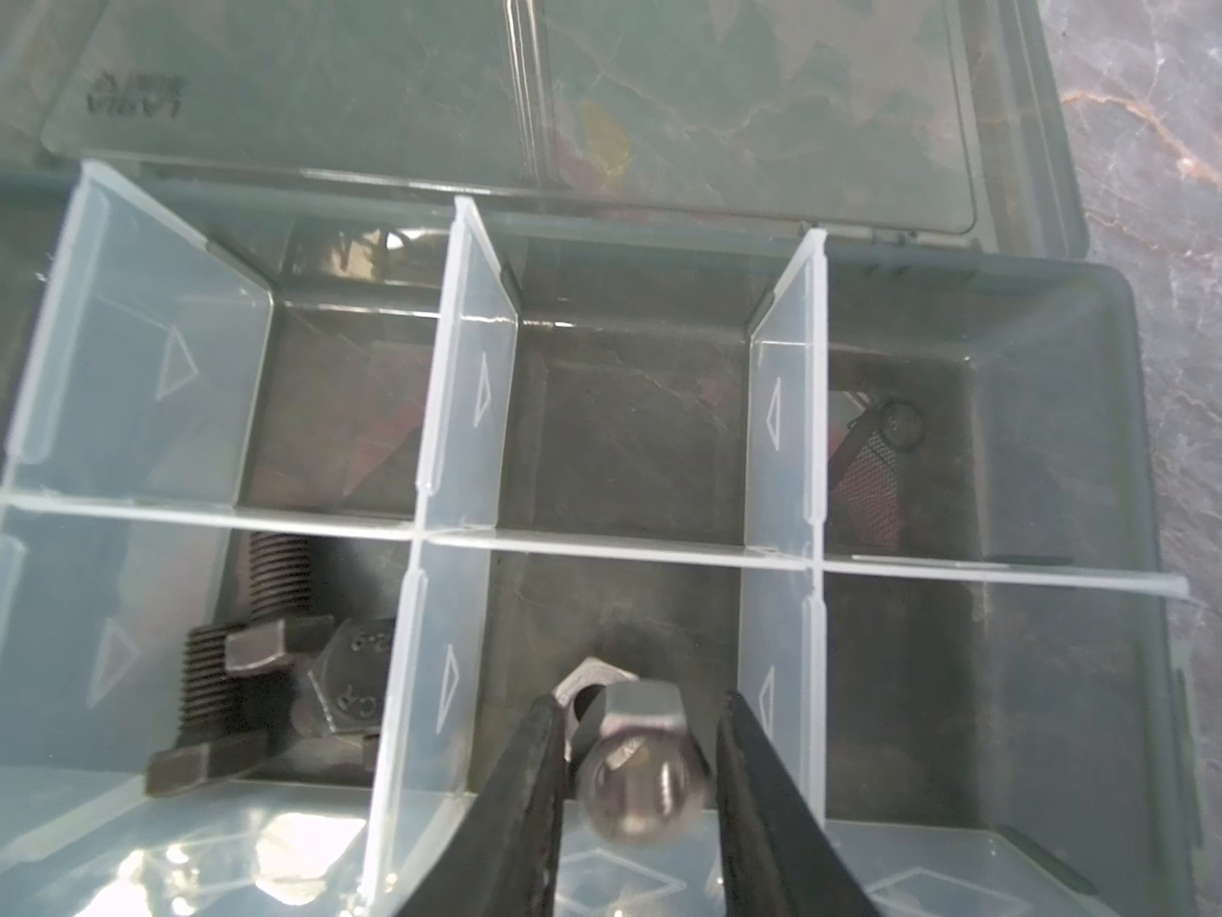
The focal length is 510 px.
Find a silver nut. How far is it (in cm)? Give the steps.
Location: (640, 772)
Edges: (574, 786), (694, 741)
Size in pixels = √((694 − 574)² + (786 − 741)²) = 128 px
True size ≈ 2.1 cm
Depth = focal length × true size / size in pixels = 510 × 2.1 / 128 = 8.4 cm
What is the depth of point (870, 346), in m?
0.16
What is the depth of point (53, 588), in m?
0.10
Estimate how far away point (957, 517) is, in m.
0.15
